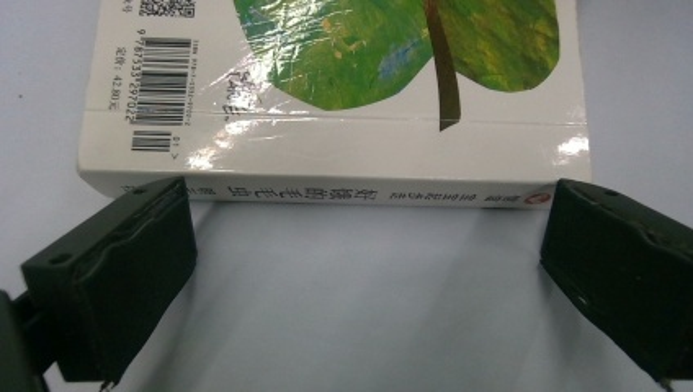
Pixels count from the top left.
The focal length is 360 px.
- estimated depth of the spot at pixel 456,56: 8.9 centimeters.
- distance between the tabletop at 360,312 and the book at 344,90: 5.8 centimeters.
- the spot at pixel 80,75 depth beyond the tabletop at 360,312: 2.6 centimeters.
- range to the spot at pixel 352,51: 9.8 centimeters.
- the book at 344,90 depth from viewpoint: 9.5 centimeters.
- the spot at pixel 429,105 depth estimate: 9.3 centimeters.
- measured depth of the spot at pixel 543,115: 8.7 centimeters.
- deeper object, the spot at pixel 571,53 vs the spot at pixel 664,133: The spot at pixel 664,133.
